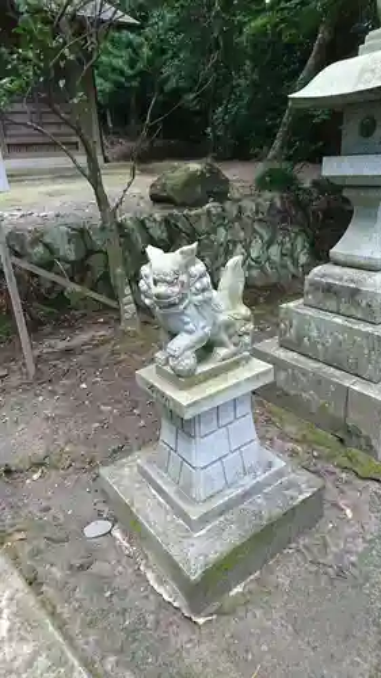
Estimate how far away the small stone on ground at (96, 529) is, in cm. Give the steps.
Edges: (83, 533), (112, 523)
Physical span: about 14.9 cm
Span in the image = sqrt((112 - 83)^2 + (533 - 523)^2) = 31 px
Focal length: about 460 px
Depth = focal length * physical span / span in the image = 460 * 14.9 / 31 = 221.1 cm
